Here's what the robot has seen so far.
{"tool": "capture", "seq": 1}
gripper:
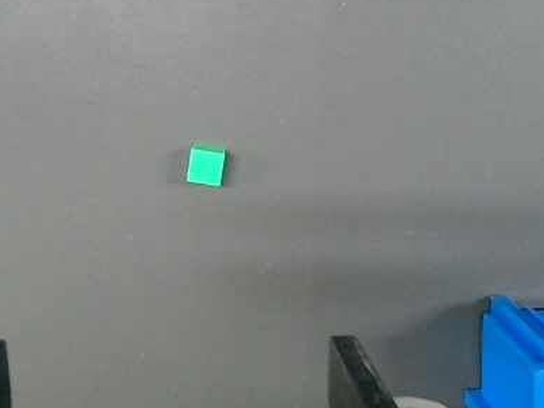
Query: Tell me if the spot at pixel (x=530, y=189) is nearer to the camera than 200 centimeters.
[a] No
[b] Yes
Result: b
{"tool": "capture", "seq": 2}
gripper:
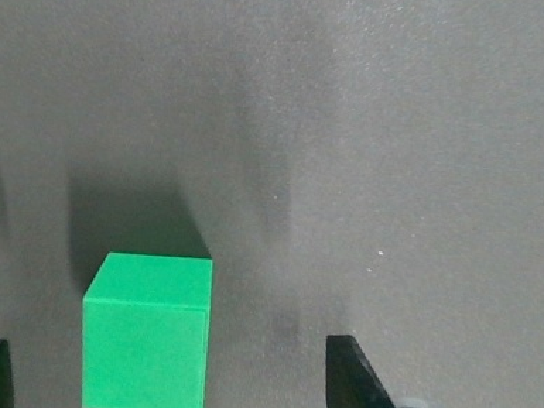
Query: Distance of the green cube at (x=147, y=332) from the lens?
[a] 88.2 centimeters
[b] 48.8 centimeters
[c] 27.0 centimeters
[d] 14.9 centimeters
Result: d
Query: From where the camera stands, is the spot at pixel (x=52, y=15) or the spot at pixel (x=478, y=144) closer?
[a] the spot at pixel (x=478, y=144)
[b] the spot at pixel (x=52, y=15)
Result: b
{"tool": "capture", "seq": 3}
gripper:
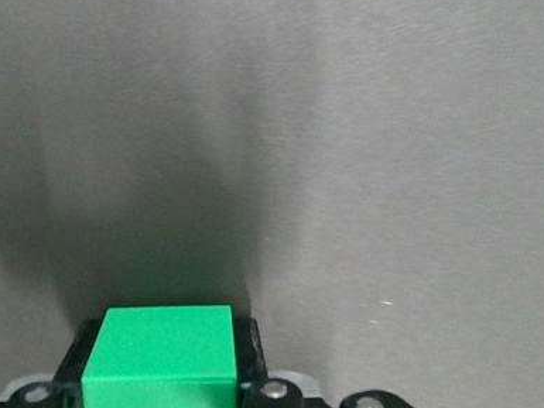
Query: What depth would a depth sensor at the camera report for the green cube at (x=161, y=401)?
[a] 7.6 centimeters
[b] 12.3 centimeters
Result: b
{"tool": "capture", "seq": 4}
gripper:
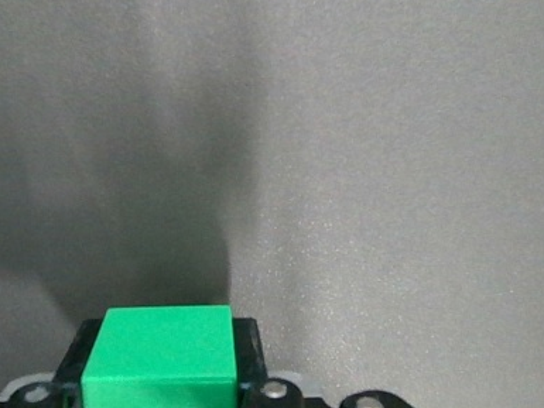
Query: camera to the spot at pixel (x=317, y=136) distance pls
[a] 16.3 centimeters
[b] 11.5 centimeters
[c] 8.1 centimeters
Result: a
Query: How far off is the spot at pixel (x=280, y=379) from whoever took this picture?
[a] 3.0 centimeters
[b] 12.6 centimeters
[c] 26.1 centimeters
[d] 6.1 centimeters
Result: b
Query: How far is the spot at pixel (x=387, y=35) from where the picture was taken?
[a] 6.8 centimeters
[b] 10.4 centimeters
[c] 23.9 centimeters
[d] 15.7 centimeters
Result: d
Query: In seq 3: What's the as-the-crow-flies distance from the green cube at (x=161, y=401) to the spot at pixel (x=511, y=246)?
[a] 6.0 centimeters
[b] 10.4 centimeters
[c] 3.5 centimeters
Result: b
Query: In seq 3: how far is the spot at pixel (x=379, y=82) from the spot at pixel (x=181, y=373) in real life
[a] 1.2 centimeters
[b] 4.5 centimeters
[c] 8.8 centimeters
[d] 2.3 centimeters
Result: c
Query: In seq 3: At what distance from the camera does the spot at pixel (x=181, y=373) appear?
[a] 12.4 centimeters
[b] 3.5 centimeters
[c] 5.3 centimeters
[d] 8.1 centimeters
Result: a
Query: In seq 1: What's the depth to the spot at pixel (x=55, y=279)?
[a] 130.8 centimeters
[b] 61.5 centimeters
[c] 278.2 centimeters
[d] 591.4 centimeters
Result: b
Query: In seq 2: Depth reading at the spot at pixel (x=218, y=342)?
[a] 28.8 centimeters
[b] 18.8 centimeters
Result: b
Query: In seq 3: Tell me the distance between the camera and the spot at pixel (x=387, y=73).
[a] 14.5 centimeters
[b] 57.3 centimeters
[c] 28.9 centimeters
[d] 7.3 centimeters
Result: a
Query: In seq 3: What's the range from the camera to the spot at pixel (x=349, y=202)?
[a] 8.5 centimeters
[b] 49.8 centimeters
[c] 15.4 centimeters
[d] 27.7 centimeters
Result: c
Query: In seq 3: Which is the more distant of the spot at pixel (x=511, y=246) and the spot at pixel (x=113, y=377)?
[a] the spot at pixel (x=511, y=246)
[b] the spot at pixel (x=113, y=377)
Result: a
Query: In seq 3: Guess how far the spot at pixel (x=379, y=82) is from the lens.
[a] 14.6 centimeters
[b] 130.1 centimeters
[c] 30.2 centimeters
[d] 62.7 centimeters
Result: a
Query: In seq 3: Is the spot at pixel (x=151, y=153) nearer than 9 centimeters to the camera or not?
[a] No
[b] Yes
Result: a
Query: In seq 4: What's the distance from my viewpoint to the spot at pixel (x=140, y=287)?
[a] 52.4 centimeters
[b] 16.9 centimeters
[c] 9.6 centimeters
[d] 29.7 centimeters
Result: b
